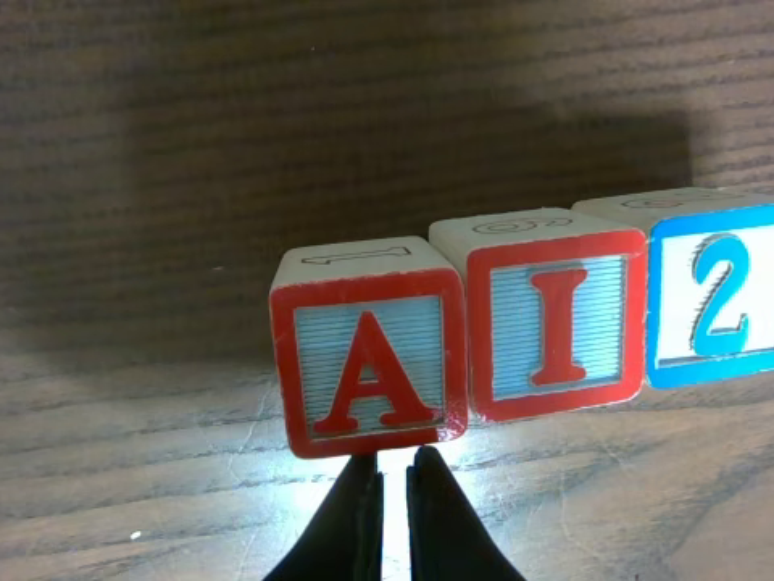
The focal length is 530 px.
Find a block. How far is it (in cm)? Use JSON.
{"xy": [366, 307], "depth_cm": 7.9}
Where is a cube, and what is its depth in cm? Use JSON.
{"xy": [729, 236], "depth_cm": 8.5}
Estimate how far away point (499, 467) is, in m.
0.126
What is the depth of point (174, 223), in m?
0.102
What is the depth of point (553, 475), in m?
0.129
